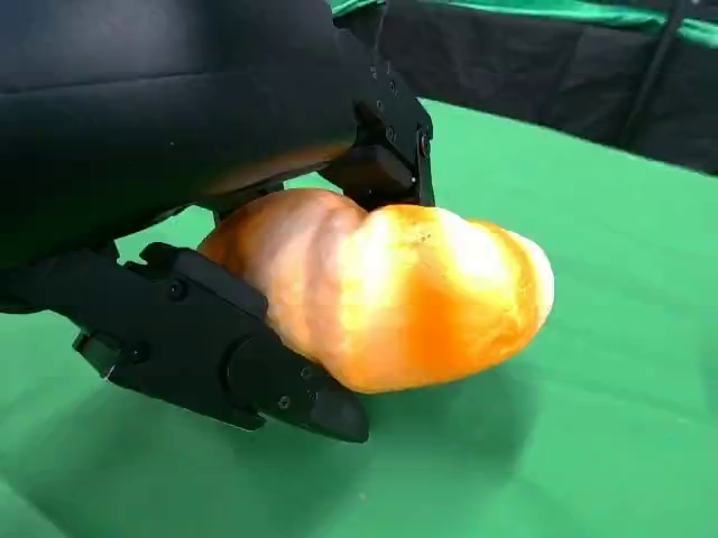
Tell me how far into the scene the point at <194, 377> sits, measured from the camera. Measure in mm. Approx. 84 millimeters.
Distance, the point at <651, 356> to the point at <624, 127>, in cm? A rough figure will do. Approx. 78 centimeters.
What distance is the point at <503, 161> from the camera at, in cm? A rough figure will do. Approx. 38 centimeters.
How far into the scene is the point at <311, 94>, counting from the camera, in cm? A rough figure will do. Approx. 8 centimeters.
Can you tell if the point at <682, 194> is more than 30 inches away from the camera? No.
